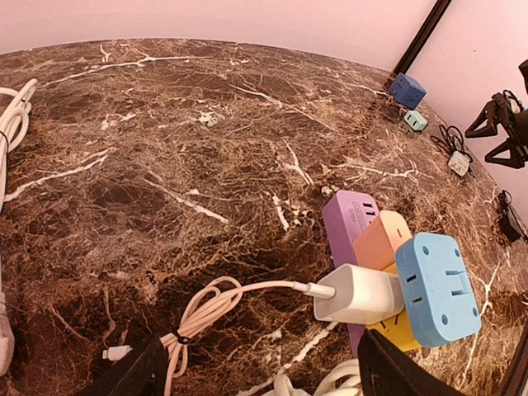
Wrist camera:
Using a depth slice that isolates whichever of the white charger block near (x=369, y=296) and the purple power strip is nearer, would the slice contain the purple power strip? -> no
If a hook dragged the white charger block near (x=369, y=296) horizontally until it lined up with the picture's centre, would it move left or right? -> left
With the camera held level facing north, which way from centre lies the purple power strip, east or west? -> east
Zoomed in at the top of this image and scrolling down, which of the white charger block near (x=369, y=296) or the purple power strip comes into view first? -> the purple power strip
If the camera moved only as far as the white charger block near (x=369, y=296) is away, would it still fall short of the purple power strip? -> yes
